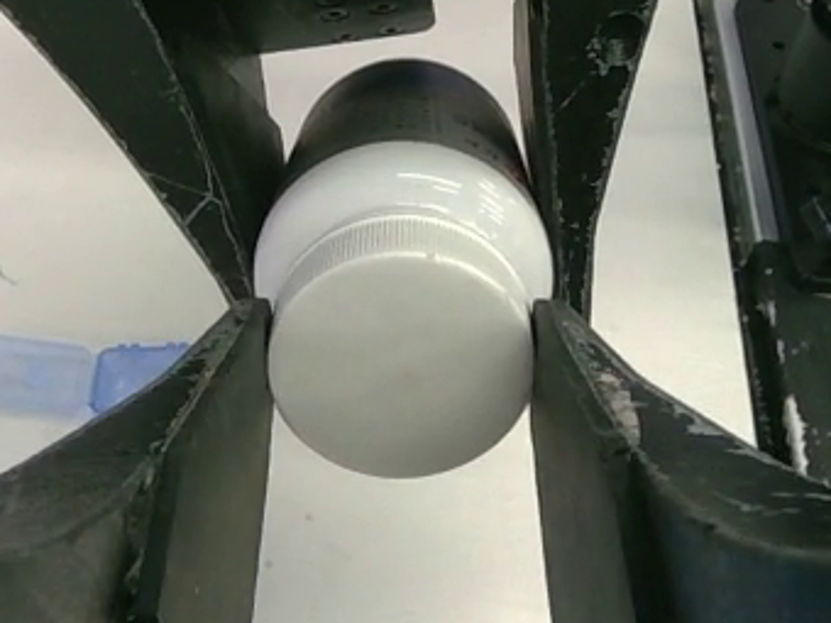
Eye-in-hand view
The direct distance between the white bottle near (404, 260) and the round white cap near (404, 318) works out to 9 mm.
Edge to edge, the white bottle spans 46 mm.
